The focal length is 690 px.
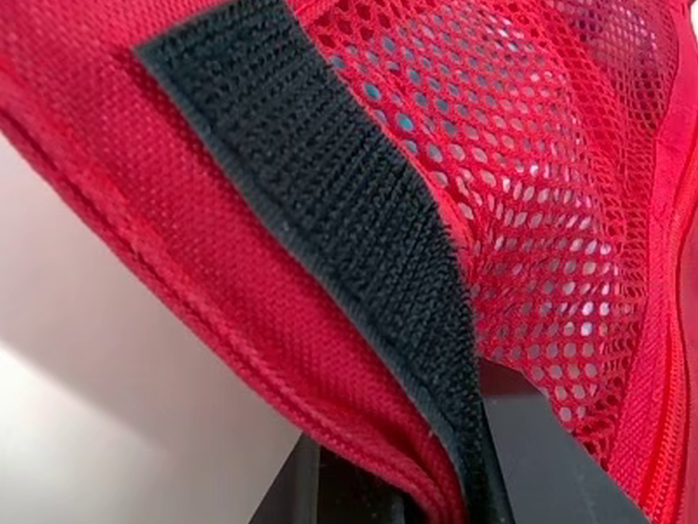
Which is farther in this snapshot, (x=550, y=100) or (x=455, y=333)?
(x=550, y=100)

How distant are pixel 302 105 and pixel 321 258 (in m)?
0.02

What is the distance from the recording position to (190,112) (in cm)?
6.0

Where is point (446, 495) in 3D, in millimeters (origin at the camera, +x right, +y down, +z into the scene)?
(9, 22, 63)

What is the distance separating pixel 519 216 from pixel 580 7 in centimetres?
10.6

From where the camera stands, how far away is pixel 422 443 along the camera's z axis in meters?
0.06

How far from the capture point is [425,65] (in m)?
0.12

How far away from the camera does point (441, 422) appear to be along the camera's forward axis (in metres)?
0.06

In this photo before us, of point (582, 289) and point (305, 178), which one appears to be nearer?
point (305, 178)

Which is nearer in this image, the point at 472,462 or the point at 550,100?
the point at 472,462

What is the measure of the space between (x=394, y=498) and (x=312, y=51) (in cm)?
4.5

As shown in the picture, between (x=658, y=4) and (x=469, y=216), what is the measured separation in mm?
173

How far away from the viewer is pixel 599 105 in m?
0.17

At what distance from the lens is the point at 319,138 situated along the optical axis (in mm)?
67

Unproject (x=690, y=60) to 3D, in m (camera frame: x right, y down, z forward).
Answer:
(0.112, -0.066, 0.228)

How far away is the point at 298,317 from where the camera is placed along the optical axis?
0.199ft

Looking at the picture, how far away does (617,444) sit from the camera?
108 mm

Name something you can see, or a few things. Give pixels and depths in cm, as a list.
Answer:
- black strap (315, 188): 6.4 cm
